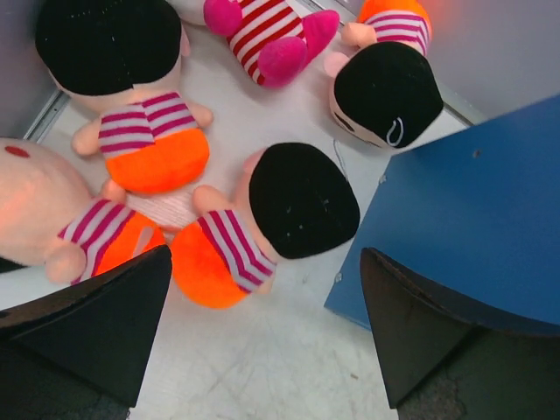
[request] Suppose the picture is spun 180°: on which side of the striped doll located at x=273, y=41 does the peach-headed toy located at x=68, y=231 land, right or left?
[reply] Right
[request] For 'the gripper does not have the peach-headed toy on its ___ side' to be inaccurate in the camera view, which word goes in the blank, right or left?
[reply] Left
